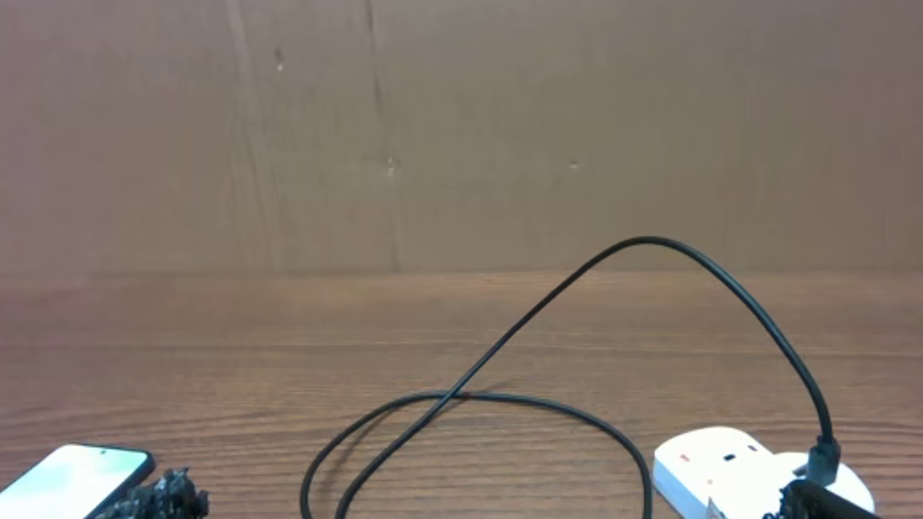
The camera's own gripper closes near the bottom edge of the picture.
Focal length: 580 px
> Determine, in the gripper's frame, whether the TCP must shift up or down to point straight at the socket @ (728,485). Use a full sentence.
To aim directly at the socket @ (728,485), the end effector must shift, in its own frame, down.
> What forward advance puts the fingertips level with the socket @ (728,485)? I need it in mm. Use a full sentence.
Measured along the approach axis, the fingertips are short of the socket @ (728,485) by 140 mm.
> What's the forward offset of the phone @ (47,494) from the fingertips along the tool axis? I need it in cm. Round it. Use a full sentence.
Projected onto the approach axis, the distance from the fingertips to the phone @ (47,494) comes to 19 cm.
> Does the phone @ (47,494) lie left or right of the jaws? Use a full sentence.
Aligning the TCP with the phone @ (47,494) requires a shift to the left.
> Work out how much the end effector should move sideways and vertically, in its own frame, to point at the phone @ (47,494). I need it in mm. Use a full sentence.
The sideways and vertical offset from the gripper's axis to the phone @ (47,494) is 273 mm to the left and 183 mm down.
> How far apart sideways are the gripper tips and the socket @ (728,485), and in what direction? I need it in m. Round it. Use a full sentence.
To be in line with the socket @ (728,485), the fingertips should slide 0.11 m to the right.
